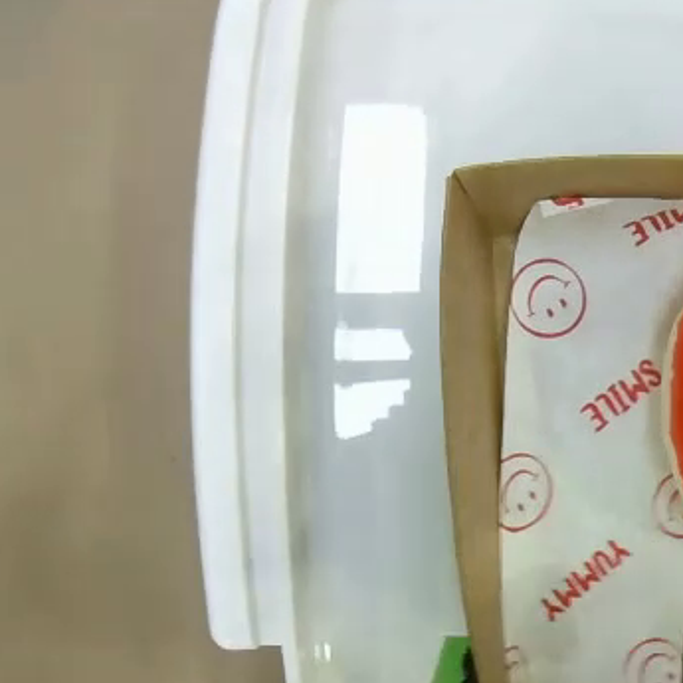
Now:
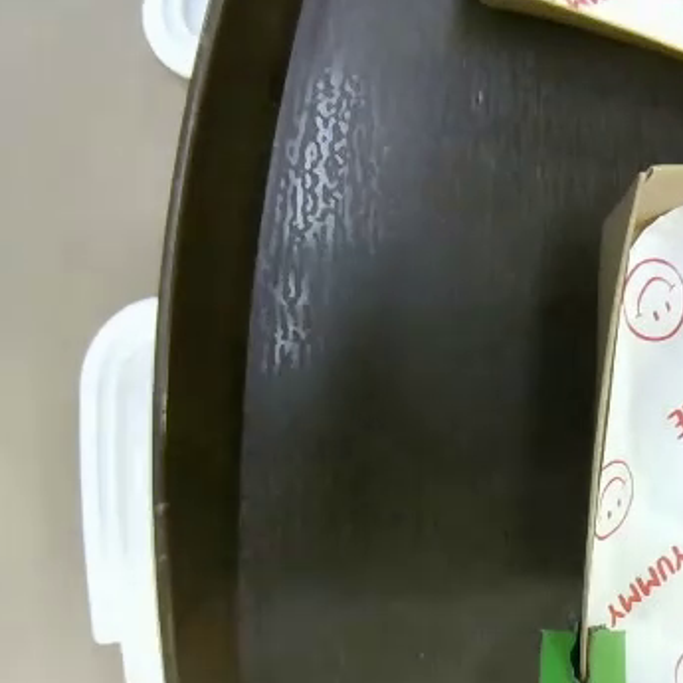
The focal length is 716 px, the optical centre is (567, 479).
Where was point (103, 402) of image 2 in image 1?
[275, 42]
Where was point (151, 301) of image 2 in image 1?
out of view
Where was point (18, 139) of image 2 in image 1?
out of view
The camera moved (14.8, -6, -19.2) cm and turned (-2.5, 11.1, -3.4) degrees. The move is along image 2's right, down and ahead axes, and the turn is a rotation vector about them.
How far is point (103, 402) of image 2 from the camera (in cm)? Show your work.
Match in image 1: (275, 42)
Lens distortion: too large to triangulate
Depth ≈ 29.2 cm
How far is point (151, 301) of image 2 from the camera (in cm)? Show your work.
Match in image 1: out of view, so can't triangulate
Depth ≈ 28.8 cm
